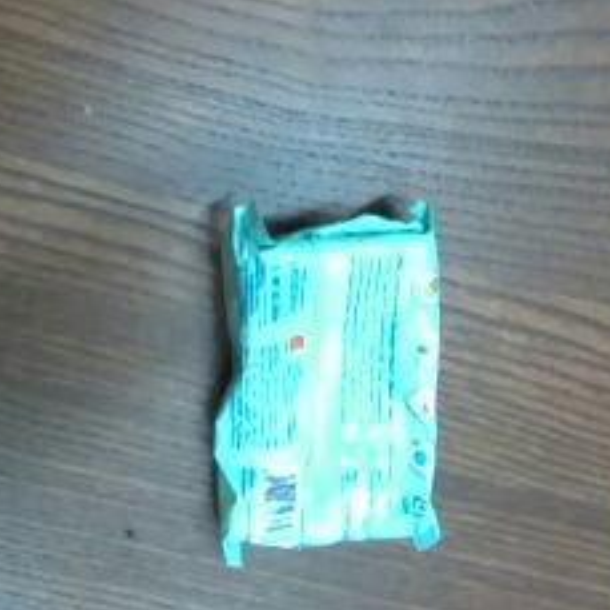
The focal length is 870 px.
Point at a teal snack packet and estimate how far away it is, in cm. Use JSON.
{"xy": [328, 414], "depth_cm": 28.5}
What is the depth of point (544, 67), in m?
0.32
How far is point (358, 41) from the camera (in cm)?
30.7
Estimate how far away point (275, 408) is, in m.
0.28
